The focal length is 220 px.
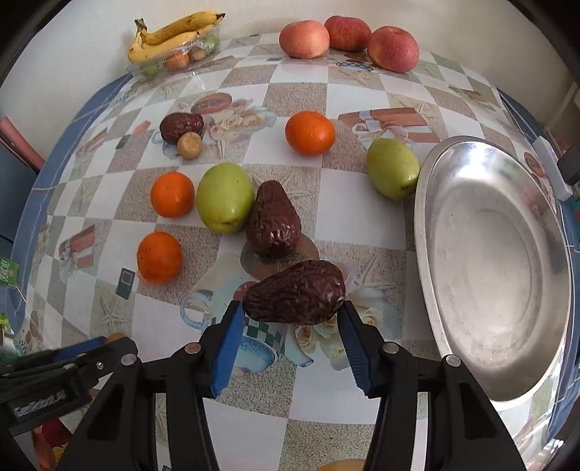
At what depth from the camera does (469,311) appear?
121 millimetres

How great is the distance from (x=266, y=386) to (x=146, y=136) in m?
0.285

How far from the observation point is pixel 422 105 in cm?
17.6

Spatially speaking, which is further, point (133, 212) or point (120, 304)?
point (133, 212)

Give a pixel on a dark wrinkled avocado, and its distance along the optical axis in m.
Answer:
(295, 291), 0.104 m

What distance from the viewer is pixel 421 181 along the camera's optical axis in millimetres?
120

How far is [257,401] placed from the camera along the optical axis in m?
0.117

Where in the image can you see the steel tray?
(493,268)

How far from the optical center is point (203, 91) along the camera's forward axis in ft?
0.711

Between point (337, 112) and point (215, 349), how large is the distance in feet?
0.702

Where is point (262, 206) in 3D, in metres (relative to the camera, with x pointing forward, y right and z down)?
(0.128, -0.015, -0.025)

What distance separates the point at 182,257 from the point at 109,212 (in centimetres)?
12.9

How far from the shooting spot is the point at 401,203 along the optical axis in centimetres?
15.1

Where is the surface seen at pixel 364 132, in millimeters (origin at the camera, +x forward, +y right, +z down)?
(173, 67, -105)

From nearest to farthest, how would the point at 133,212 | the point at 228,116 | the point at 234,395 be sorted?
the point at 234,395
the point at 133,212
the point at 228,116

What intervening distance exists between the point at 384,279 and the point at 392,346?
6.9 cm

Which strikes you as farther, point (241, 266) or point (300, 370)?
point (241, 266)

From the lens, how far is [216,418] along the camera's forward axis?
11.4 cm

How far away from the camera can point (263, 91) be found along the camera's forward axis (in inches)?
7.92
